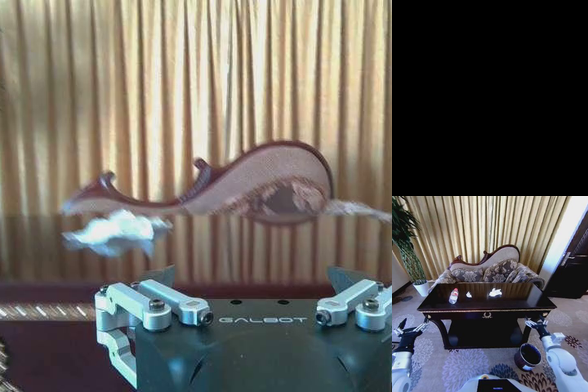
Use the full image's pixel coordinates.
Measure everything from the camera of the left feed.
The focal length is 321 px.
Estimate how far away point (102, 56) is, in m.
2.348
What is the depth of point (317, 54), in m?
2.395
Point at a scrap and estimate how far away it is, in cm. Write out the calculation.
Location: (110, 232)
Edge pixels: (63, 236), (167, 231)
Apparent span = sqrt((167 - 63)^2 + (236 - 231)^2) = 104 px
Actual span ≈ 17.1 cm
Depth = focal length * actual span / apparent span = 321 * 17.1 / 104 = 52.8 cm
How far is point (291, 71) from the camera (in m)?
2.406
